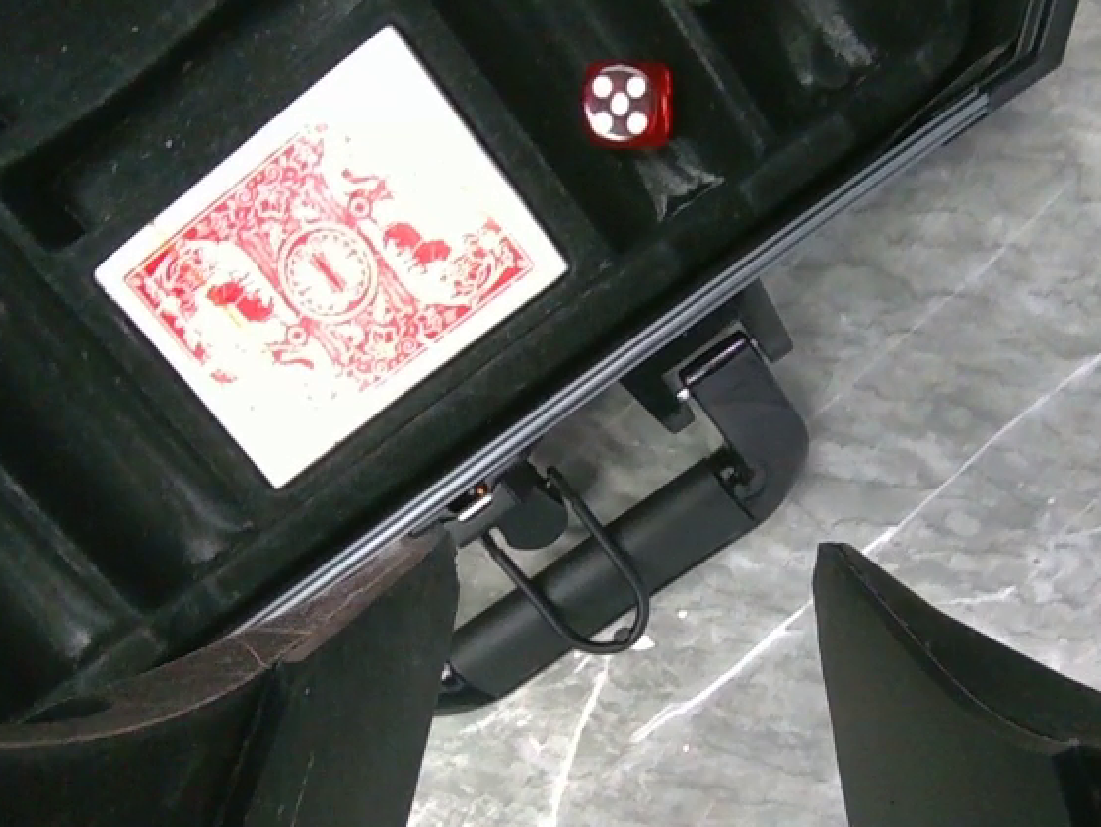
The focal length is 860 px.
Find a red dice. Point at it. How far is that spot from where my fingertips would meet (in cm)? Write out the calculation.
Where the fingertips would meet: pixel (631, 557), depth ≈ 14.9 cm
Red dice: pixel (628, 87), depth ≈ 18.7 cm
Ahead = object depth − fingertip depth = 18.7 − 14.9 = 3.8 cm
Right of the fingertips ≈ -0.2 cm
Down from the fingertips ≈ -9.8 cm
Distance = √(ahead² + right² + down²) = √(3.8² + (-0.2)² + (-9.8)²) = 10.5 cm
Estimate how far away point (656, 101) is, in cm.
18.8
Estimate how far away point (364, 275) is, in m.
0.20
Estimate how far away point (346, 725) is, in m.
0.10
